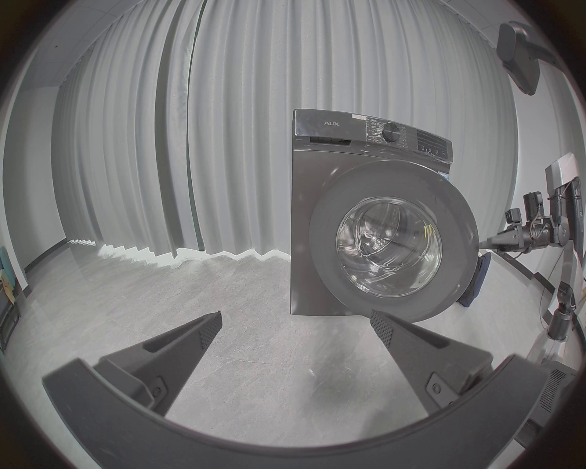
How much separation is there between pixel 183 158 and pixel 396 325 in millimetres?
1228

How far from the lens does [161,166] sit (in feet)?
2.70

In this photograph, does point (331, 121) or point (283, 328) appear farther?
point (283, 328)

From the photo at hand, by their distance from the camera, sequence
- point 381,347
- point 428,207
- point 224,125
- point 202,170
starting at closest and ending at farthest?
point 428,207, point 381,347, point 224,125, point 202,170

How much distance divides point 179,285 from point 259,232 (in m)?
0.64

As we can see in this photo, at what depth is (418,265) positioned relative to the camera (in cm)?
49.8

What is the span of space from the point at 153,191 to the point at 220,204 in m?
0.50

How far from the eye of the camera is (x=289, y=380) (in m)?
0.45

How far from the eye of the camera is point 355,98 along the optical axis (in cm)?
73.4

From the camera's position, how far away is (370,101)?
75.2 cm

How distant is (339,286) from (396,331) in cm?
57.3

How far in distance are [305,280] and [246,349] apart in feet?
1.25

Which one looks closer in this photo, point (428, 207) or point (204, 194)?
point (428, 207)

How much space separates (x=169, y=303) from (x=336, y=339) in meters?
0.90

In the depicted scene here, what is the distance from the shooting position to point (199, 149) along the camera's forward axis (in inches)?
33.19

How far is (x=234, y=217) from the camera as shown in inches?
41.27

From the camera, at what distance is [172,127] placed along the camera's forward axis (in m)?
0.76

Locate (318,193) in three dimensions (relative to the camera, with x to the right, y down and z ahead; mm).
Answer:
(81, -126, 482)

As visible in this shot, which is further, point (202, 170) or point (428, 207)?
point (202, 170)

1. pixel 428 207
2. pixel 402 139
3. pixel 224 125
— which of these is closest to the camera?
pixel 402 139

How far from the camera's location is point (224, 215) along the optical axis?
103.6cm

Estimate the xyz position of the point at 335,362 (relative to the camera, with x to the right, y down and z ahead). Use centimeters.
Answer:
(16.7, 50.3, 50.7)

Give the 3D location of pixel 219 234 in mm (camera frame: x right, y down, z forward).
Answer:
(-541, 5, 1120)
